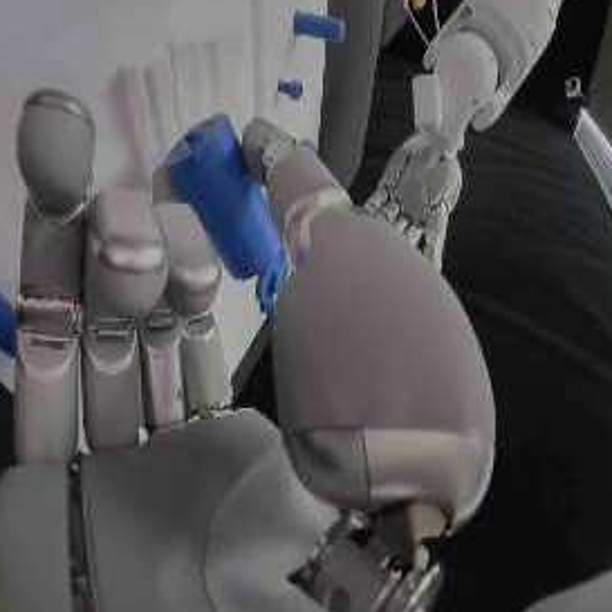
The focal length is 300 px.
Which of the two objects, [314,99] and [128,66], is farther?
[314,99]

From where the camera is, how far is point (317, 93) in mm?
325

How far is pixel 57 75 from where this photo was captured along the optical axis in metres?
0.073

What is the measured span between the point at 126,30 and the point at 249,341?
34.8 centimetres

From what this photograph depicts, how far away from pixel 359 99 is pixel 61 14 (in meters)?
0.604

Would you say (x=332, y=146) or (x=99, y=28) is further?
(x=332, y=146)

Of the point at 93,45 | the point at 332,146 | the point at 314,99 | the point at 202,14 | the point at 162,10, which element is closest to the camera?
the point at 93,45

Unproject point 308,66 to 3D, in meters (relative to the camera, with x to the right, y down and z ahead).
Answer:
(0.011, -0.196, 0.273)

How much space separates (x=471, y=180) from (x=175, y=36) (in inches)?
68.03

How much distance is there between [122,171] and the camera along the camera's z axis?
0.401ft

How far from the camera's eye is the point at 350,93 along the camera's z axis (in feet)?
1.606

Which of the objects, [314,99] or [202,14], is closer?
[202,14]

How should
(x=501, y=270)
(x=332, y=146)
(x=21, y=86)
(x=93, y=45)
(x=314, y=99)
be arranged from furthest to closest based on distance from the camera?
(x=501, y=270) → (x=332, y=146) → (x=314, y=99) → (x=93, y=45) → (x=21, y=86)

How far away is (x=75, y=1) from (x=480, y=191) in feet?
5.768

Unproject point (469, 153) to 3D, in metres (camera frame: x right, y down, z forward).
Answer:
(1.023, -0.677, 1.633)

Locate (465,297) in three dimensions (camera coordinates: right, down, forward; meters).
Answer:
(0.595, -0.008, 1.077)

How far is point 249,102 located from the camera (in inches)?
7.89

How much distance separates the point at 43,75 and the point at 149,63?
0.055 metres

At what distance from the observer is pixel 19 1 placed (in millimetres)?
46

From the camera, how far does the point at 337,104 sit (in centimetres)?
43.4

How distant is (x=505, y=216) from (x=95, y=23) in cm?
173.8

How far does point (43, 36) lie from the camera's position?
0.200 ft

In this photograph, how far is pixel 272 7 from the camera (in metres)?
0.181
